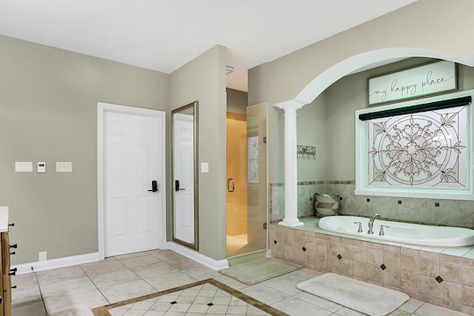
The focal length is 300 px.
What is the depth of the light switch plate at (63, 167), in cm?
376.4
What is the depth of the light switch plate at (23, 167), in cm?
348.2
